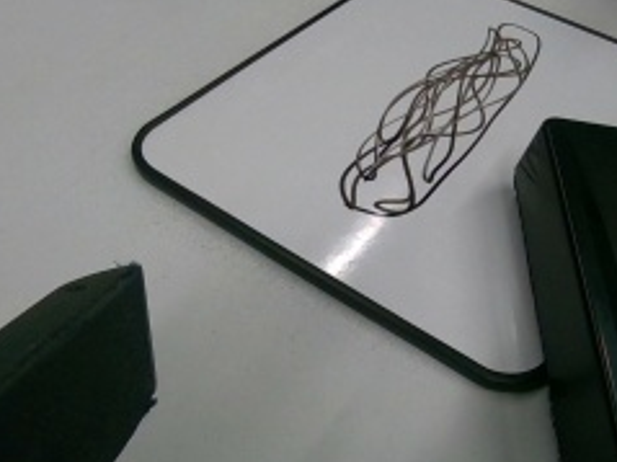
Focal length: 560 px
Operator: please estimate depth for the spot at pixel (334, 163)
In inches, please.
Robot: 8.1 inches
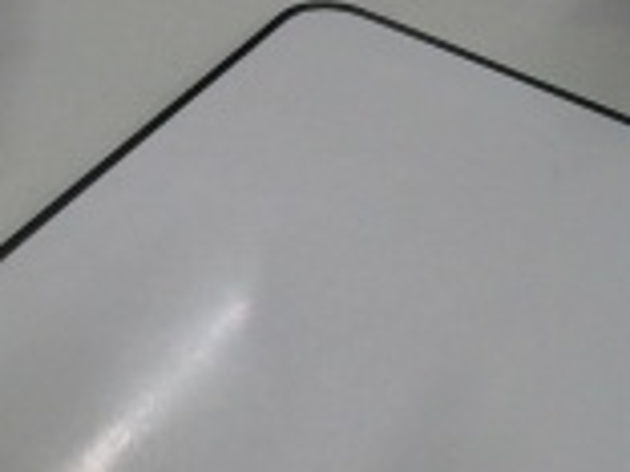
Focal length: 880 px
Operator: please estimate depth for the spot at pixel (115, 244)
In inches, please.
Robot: 8.0 inches
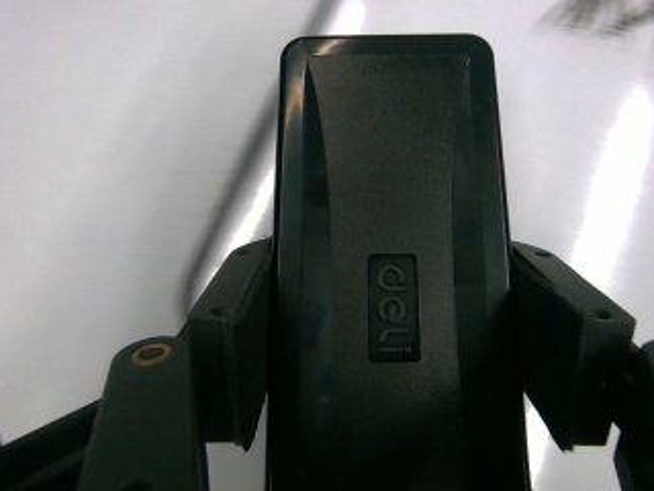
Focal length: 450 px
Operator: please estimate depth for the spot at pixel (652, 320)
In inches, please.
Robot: 4.4 inches
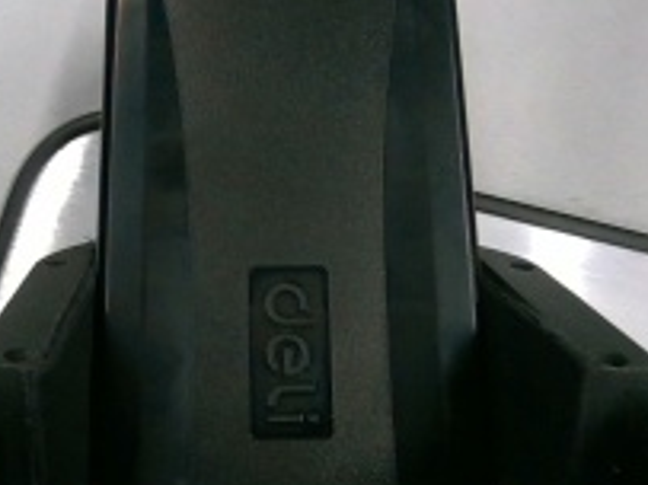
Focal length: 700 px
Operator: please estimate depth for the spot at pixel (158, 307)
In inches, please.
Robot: 3.1 inches
